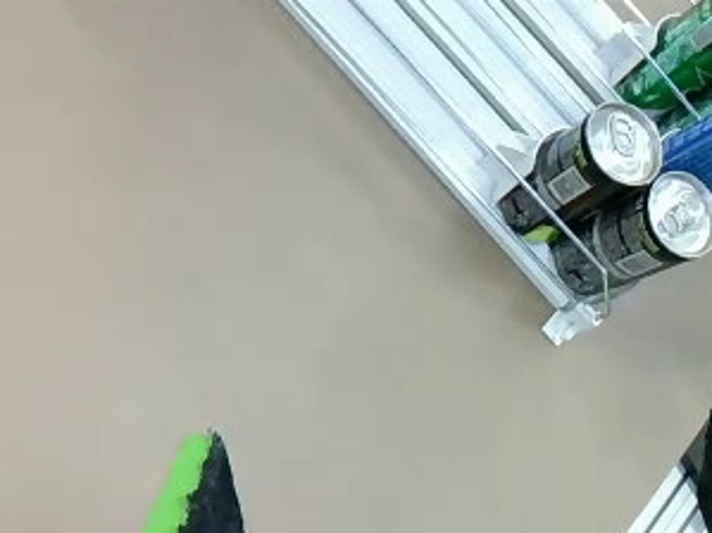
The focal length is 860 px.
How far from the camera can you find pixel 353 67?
55.8cm

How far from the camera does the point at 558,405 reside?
1.824 ft

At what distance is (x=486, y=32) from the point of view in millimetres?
601

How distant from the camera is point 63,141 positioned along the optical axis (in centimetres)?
49.5

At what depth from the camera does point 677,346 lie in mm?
597

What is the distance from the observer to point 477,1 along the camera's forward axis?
1.985 ft

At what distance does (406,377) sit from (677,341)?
21.4 centimetres

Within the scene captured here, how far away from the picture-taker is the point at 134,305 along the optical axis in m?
0.488

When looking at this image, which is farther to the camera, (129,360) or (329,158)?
(329,158)

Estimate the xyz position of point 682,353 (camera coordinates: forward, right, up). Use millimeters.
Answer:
(597, 237, -66)

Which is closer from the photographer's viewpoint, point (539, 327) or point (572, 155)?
point (572, 155)

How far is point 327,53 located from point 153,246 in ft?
0.573

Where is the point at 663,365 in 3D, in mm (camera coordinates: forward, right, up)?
(589, 219, -73)

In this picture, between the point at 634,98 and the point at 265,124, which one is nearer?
the point at 265,124

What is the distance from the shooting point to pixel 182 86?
52.7 centimetres

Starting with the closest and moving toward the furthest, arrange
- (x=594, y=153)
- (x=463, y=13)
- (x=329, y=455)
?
(x=594, y=153)
(x=329, y=455)
(x=463, y=13)

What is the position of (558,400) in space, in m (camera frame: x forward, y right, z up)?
(0.557, 0.133, -0.090)

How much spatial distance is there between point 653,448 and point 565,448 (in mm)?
74

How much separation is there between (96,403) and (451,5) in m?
0.363

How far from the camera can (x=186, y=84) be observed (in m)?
0.528

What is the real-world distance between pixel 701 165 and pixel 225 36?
31.4 centimetres

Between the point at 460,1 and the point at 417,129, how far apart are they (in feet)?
0.375

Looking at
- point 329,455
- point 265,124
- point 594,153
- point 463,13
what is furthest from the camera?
point 463,13
